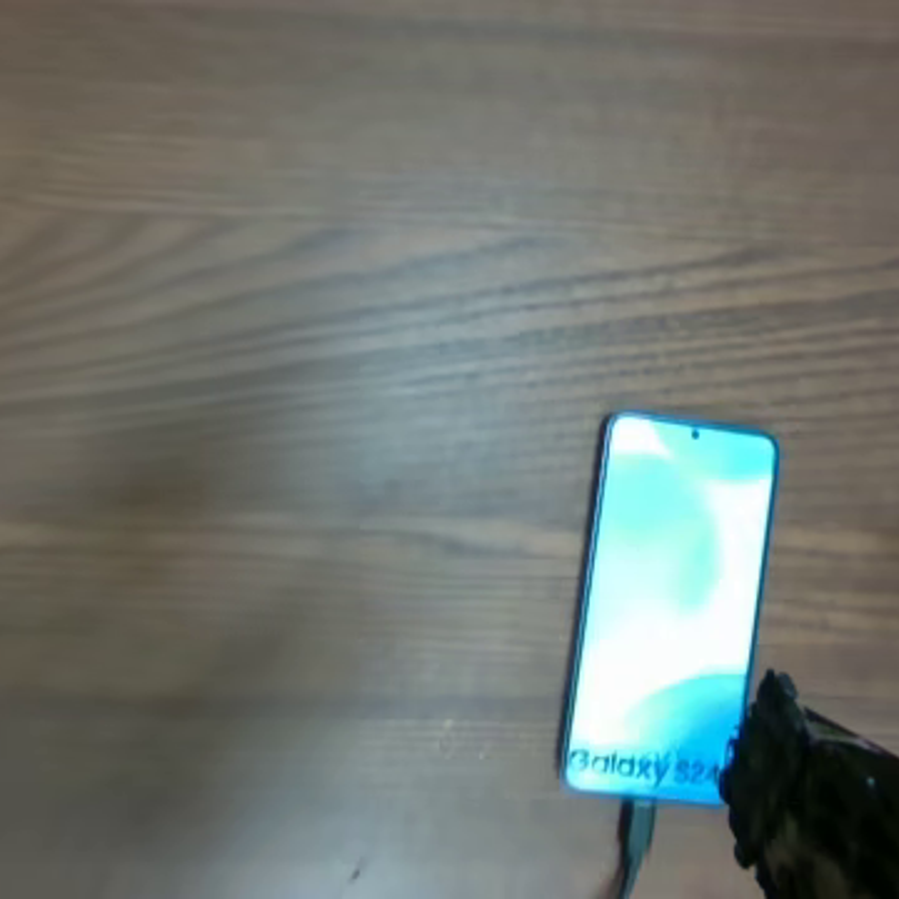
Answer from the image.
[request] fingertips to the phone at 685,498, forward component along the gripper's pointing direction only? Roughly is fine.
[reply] 22 cm
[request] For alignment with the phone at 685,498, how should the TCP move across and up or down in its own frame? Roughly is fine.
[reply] right: 14 cm, then down: 9 cm
